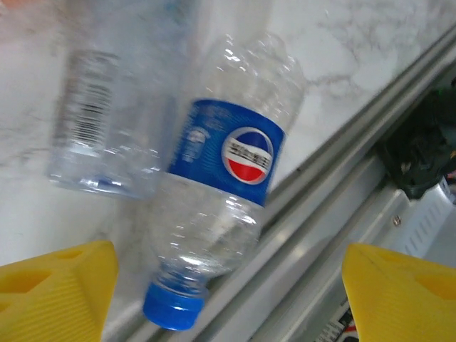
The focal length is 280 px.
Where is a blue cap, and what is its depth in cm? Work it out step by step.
Pixel: (174, 311)
Opposite edges: (144, 301), (196, 316)
Apparent size = √((196 - 144)² + (316 - 301)²) = 54 px
Actual size ≈ 2.7 cm
Depth = focal length · actual size / apparent size = 280 · 2.7 / 54 = 14.0 cm
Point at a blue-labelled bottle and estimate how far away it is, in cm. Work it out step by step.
Pixel: (206, 206)
Opposite edges: (171, 164), (264, 198)
Apparent size = √((264 - 171)² + (198 - 164)²) = 99 px
Actual size ≈ 5.0 cm
Depth = focal length · actual size / apparent size = 280 · 5.0 / 99 = 14.1 cm
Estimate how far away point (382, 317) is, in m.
0.073
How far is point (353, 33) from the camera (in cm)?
26.3
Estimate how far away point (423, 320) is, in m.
0.059
